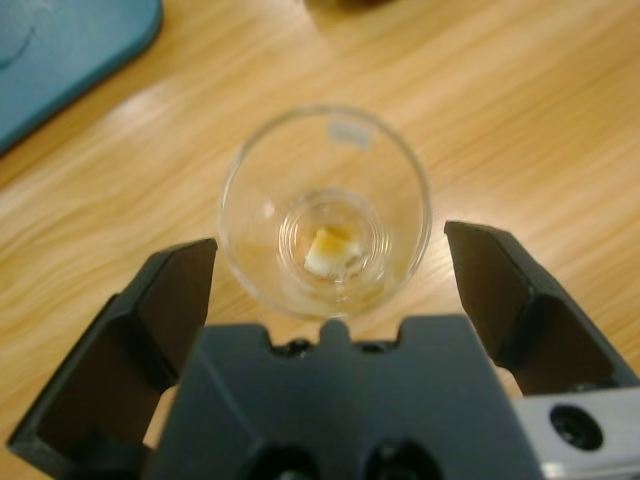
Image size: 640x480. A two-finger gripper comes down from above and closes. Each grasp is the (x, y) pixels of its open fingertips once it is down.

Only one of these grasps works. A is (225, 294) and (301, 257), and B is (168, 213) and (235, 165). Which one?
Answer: A

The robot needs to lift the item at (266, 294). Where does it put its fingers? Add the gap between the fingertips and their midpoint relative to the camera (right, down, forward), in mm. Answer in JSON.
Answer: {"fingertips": [[217, 273], [281, 218]], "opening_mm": 46, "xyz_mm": [-42, -7, 163]}

